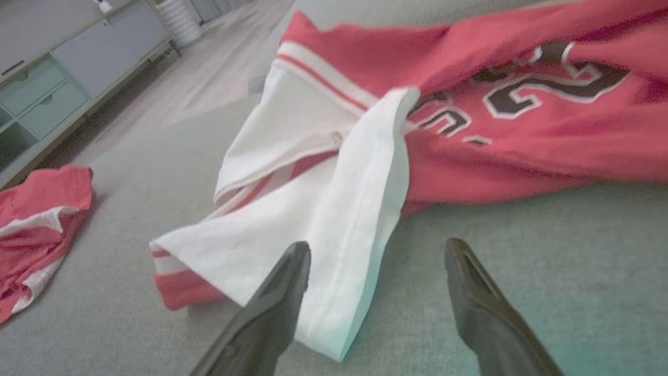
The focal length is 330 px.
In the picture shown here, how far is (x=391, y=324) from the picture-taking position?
13.4cm

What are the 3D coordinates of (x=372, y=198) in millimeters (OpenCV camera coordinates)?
(17, 5, 145)

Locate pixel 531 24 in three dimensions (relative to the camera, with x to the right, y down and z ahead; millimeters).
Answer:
(117, -98, 196)

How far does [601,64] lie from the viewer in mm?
178

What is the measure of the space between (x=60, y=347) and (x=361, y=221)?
0.235 meters

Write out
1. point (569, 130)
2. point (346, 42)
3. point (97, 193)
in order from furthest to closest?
point (97, 193) > point (346, 42) > point (569, 130)

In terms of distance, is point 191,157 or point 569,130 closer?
point 569,130

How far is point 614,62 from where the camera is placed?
16.3cm

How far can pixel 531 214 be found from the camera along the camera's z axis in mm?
140

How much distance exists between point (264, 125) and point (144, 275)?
0.438ft

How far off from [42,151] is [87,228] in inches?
84.30

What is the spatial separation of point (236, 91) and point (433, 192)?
1.742 m

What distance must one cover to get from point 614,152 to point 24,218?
1.531ft

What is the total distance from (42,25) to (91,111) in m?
0.595

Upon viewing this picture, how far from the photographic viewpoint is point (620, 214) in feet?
0.401

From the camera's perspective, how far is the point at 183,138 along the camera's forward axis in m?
0.406

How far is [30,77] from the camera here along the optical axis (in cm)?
199.1

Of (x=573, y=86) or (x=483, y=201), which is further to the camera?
(x=573, y=86)

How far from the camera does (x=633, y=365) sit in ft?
0.294

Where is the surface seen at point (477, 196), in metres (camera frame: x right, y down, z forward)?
(0.065, 0.004, 0.147)

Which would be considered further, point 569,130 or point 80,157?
point 80,157

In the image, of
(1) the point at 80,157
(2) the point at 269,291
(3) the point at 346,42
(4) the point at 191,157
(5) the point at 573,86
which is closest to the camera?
(2) the point at 269,291

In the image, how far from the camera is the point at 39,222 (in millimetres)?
321
